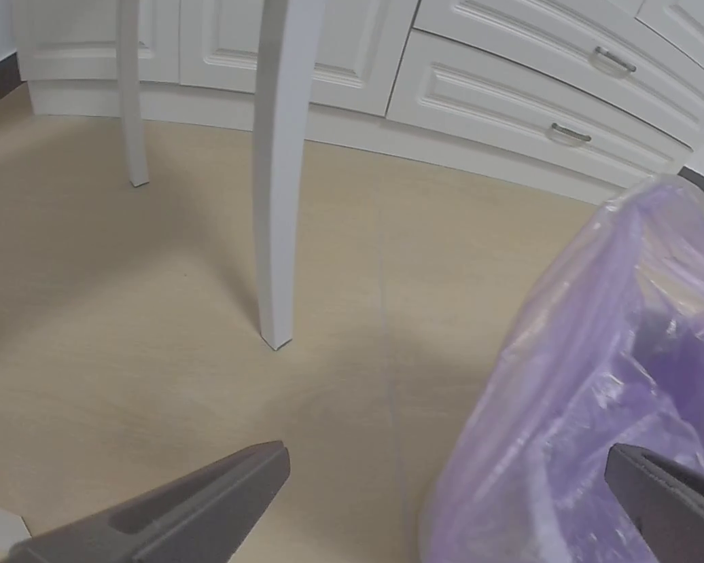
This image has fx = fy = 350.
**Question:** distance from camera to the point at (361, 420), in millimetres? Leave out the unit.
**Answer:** 353

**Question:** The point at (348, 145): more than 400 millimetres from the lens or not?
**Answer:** yes

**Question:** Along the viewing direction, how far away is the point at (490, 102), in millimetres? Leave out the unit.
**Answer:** 604

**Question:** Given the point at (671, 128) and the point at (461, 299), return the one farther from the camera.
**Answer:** point at (671, 128)

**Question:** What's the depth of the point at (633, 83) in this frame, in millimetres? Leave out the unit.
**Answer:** 510

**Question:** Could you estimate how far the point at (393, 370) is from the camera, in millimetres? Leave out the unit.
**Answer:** 397

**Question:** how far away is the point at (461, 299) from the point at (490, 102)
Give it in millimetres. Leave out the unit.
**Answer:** 415

